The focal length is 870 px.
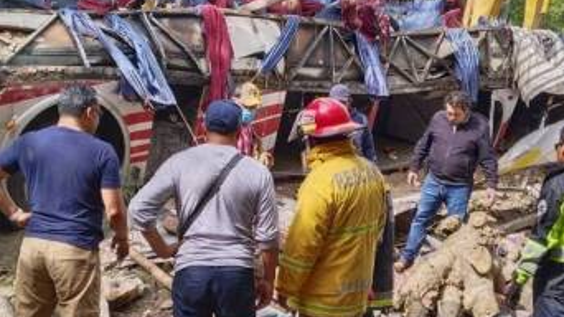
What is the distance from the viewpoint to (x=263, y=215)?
378cm

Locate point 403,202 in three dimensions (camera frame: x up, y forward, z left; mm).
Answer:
(-443, 8820, -1222)

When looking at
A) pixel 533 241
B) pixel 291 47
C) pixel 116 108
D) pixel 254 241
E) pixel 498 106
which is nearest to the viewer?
pixel 254 241

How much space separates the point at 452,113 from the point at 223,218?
143 inches

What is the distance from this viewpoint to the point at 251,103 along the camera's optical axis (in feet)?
23.6

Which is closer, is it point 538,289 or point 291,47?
point 538,289

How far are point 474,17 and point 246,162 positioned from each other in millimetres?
9778

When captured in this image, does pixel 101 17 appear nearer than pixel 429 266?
No

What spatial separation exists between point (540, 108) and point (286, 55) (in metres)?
4.89

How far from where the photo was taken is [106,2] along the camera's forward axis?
32.6 feet

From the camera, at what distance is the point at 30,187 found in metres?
4.00

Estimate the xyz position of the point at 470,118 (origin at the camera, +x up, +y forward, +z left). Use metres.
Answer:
(0.32, 7.01, -1.51)

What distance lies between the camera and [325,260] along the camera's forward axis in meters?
4.04

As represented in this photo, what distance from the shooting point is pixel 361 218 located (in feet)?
13.3

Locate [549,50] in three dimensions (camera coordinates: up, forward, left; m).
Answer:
(1.46, 11.99, -3.63)

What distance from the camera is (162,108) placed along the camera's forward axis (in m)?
8.09

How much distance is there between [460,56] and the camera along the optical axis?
10926mm

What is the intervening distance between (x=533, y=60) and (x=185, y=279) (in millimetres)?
8988

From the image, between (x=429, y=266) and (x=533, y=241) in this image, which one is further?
(x=429, y=266)

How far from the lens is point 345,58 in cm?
1001

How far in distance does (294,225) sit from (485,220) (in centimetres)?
303

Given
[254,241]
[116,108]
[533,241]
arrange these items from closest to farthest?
[254,241] < [533,241] < [116,108]

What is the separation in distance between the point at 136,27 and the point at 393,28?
12.4 ft
